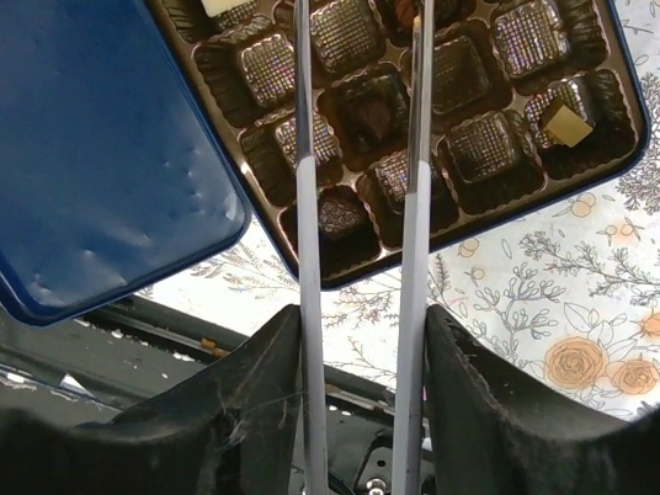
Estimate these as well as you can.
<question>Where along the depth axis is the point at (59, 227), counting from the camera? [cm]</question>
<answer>35.3</answer>
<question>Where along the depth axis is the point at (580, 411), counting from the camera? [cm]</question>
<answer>7.0</answer>
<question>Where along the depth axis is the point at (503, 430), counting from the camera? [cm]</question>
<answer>6.0</answer>
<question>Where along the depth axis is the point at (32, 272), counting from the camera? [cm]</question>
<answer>36.8</answer>
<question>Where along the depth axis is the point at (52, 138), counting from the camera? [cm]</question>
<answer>33.2</answer>
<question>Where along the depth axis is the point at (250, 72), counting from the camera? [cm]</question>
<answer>28.0</answer>
